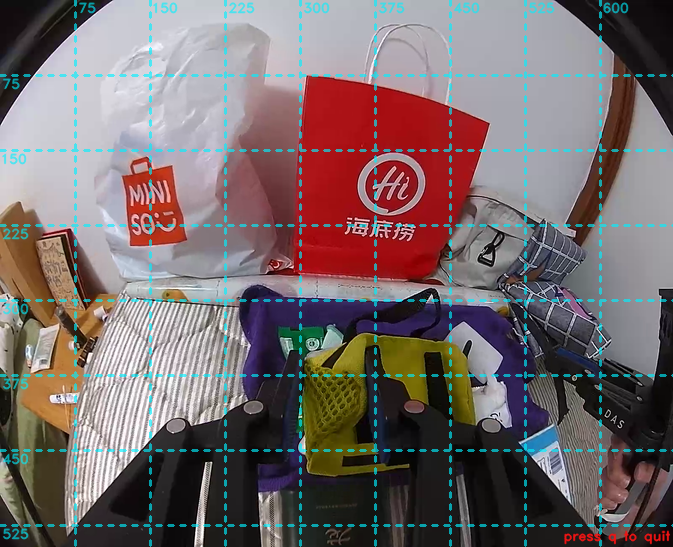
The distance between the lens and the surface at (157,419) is 20.5 cm.
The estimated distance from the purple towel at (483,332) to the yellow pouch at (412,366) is 25.4 cm.
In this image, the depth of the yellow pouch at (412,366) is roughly 13.5 cm.
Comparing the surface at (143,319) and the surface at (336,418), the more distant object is the surface at (143,319).
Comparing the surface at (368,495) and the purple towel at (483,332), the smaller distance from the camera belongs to the surface at (368,495).
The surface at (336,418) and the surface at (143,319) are 31.9 cm apart.
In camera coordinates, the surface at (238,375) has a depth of 26.2 cm.
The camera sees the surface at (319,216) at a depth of 31.8 cm.
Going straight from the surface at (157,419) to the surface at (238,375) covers 11.0 cm.
